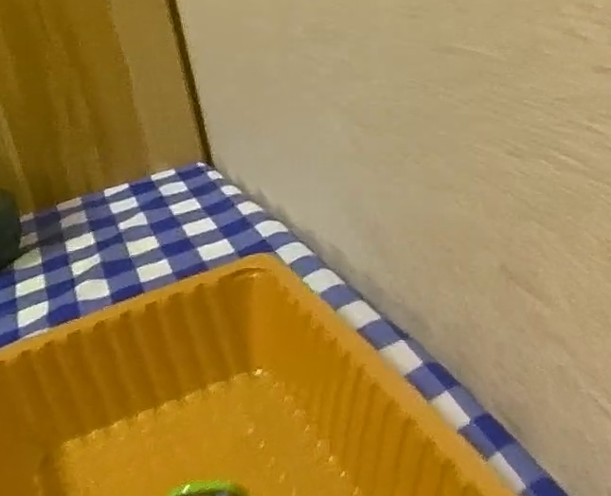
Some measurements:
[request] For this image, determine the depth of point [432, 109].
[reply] 36.2 centimeters.
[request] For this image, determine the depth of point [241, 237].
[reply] 62.4 centimeters.
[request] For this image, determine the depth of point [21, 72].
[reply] 69.8 centimeters.
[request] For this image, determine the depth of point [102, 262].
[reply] 62.5 centimeters.
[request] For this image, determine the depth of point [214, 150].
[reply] 80.6 centimeters.
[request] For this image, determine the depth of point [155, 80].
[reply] 76.6 centimeters.
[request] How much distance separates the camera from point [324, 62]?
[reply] 46.3 centimeters.
